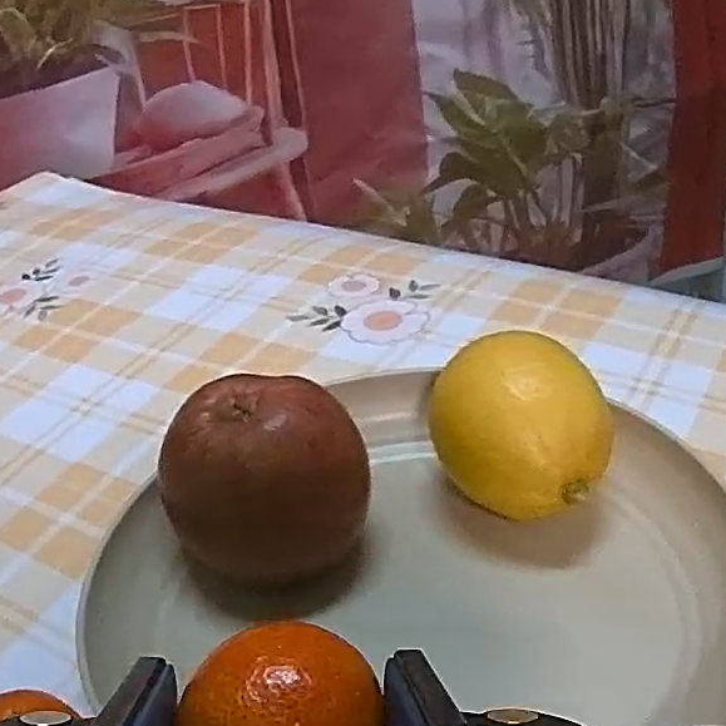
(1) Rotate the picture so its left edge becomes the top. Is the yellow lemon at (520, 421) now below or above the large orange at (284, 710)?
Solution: below
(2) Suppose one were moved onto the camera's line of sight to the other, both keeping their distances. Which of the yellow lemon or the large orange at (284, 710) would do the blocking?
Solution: the large orange
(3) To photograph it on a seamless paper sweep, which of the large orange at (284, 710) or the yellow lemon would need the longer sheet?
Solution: the yellow lemon
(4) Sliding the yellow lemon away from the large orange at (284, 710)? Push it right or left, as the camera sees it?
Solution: right
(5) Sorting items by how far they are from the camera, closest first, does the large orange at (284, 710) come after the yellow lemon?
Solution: no
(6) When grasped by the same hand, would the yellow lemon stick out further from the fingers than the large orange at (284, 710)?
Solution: yes
